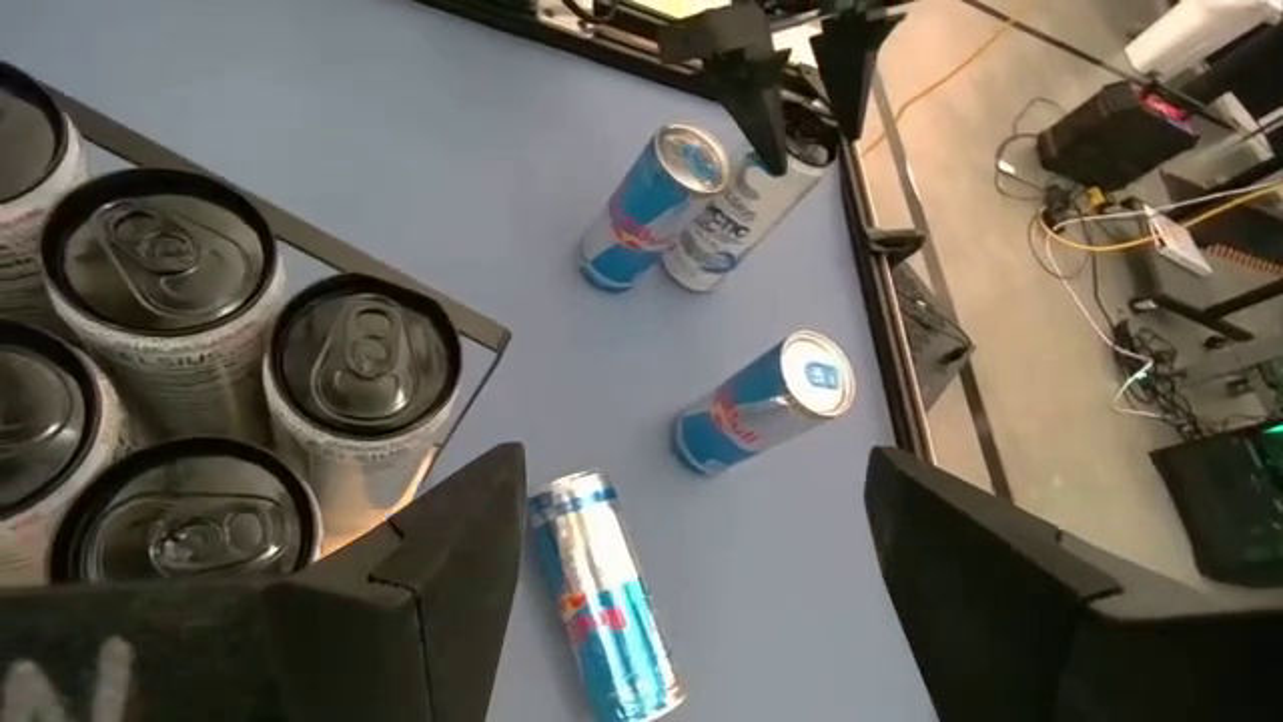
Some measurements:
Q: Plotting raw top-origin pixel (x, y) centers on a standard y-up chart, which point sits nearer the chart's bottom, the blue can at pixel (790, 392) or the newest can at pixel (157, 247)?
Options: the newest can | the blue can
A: the newest can
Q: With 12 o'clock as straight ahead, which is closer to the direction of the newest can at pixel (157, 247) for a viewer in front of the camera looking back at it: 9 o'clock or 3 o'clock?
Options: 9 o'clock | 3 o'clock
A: 3 o'clock
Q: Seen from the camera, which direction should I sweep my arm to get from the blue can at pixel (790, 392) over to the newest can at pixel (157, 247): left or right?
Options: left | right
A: left
